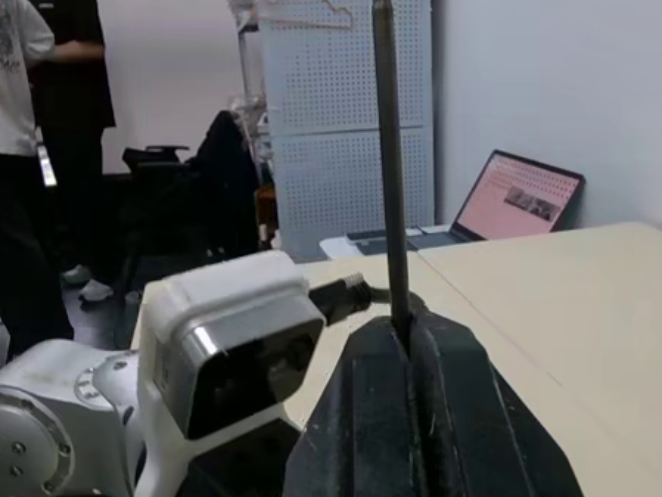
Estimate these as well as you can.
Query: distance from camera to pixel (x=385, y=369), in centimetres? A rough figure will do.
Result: about 7 cm
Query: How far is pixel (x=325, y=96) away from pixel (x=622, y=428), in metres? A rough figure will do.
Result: about 0.98 m
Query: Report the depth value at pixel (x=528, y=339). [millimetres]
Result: about 554 mm
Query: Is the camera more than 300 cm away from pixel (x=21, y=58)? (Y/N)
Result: N
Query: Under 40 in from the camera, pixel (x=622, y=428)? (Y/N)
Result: Y
